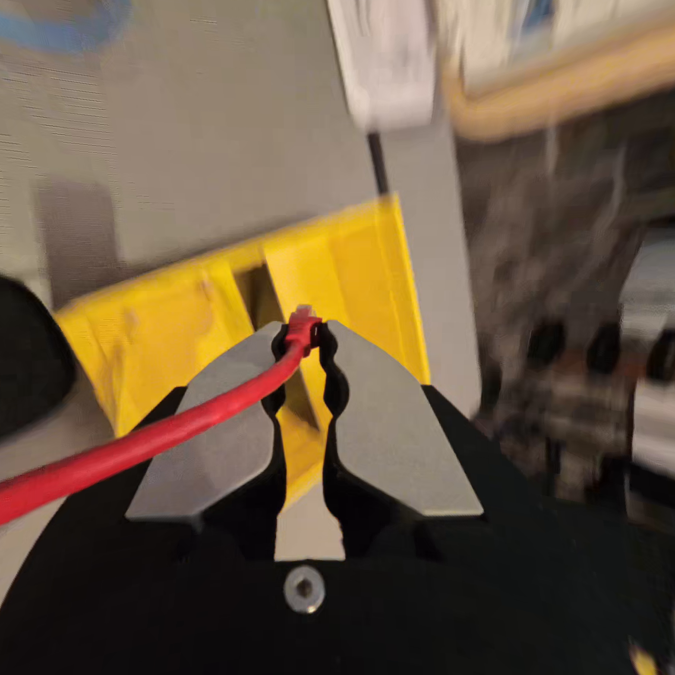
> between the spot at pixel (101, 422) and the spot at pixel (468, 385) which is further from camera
The spot at pixel (468, 385).
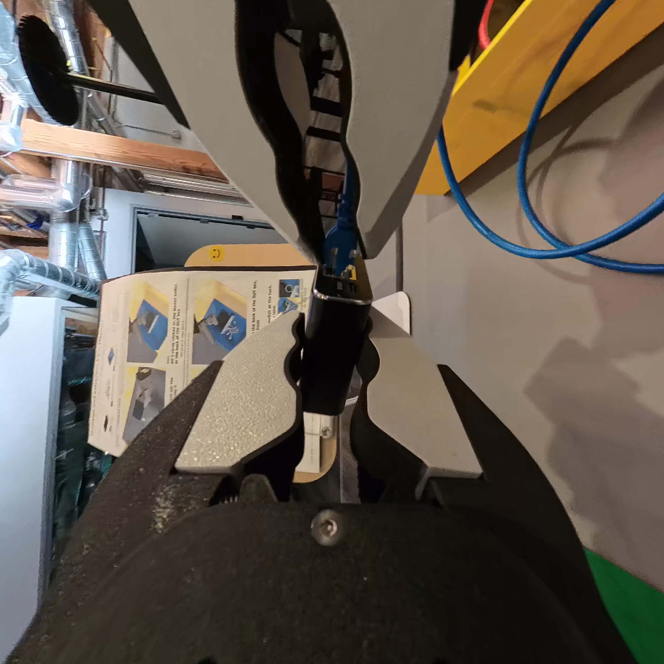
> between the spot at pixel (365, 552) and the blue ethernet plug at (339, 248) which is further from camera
The blue ethernet plug at (339, 248).
